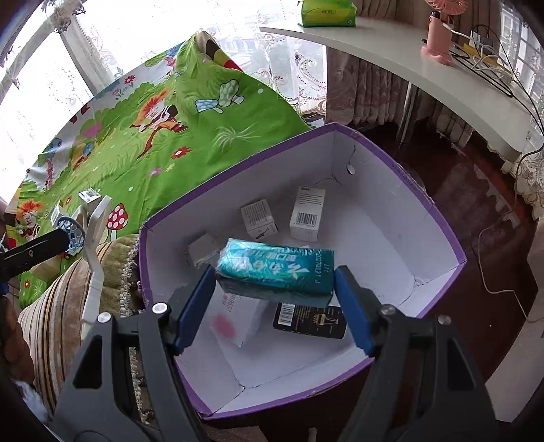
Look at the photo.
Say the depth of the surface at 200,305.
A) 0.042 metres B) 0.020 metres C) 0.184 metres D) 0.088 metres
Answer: D
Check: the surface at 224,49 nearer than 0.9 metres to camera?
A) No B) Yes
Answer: B
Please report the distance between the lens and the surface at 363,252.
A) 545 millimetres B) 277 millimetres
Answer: B
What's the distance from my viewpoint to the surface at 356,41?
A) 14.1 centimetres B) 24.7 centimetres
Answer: B
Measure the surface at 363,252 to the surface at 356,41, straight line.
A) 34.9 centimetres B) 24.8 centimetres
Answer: A
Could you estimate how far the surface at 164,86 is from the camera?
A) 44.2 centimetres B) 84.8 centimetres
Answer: A
